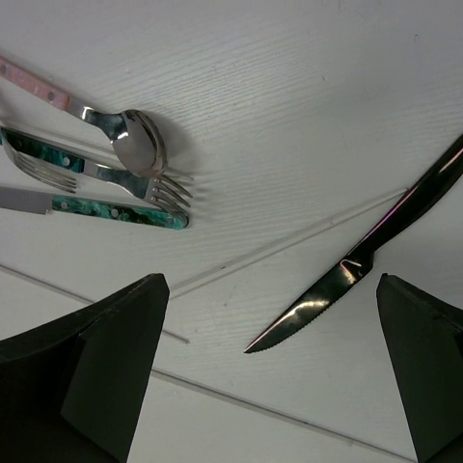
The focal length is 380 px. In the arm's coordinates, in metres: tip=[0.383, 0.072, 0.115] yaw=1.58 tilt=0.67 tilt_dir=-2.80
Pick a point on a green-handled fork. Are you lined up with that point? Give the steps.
Green-handled fork: pixel (91, 169)
Going straight down, the gripper lands at: (313, 225)
Gap right in the picture: about -0.166 m
Gap up in the picture: about 0.036 m
Picture right, in the arm's axes = (cos(yaw), sin(yaw)) = (cos(1.58), sin(1.58)) = (-0.009, 1.000)
Picture up, in the arm's axes = (-sin(yaw), cos(yaw)) = (-1.000, -0.009)
Move = gap right * picture right + gap up * picture up = -0.166 * (-0.009, 1.000) + 0.036 * (-1.000, -0.009) = (-0.035, -0.166) m
Goal = tip + move = (0.383, 0.072) + (-0.035, -0.166) = (0.348, -0.094) m
Length of the move = sqrt((-0.035)^2 + (-0.166)^2) = 0.170 m
Lined up (within 0.02 m)? 0.170 >= 0.02, so no
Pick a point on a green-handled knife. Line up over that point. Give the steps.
Green-handled knife: pixel (110, 206)
Going straight down, the gripper lands at: (313, 225)
Gap right in the picture: about -0.152 m
Gap up in the picture: about 0.007 m
Picture right, in the arm's axes = (cos(yaw), sin(yaw)) = (cos(1.58), sin(1.58)) = (-0.009, 1.000)
Picture up, in the arm's axes = (-sin(yaw), cos(yaw)) = (-1.000, -0.009)
Move = gap right * picture right + gap up * picture up = -0.152 * (-0.009, 1.000) + 0.007 * (-1.000, -0.009) = (-0.006, -0.152) m
Goal = tip + move = (0.383, 0.072) + (-0.006, -0.152) = (0.377, -0.080) m
Length of the move = sqrt((-0.006)^2 + (-0.152)^2) = 0.152 m
Already lined up (within 0.02 m)? 0.152 >= 0.02, so no
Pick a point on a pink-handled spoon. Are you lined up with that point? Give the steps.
Pink-handled spoon: pixel (129, 130)
Going straight down, the gripper lands at: (313, 225)
Gap right in the picture: about -0.119 m
Gap up in the picture: about 0.062 m
Picture right, in the arm's axes = (cos(yaw), sin(yaw)) = (cos(1.58), sin(1.58)) = (-0.009, 1.000)
Picture up, in the arm's axes = (-sin(yaw), cos(yaw)) = (-1.000, -0.009)
Move = gap right * picture right + gap up * picture up = -0.119 * (-0.009, 1.000) + 0.062 * (-1.000, -0.009) = (-0.061, -0.120) m
Goal = tip + move = (0.383, 0.072) + (-0.061, -0.120) = (0.322, -0.048) m
Length of the move = sqrt((-0.061)^2 + (-0.120)^2) = 0.135 m
Lined up (within 0.02 m)? 0.135 >= 0.02, so no
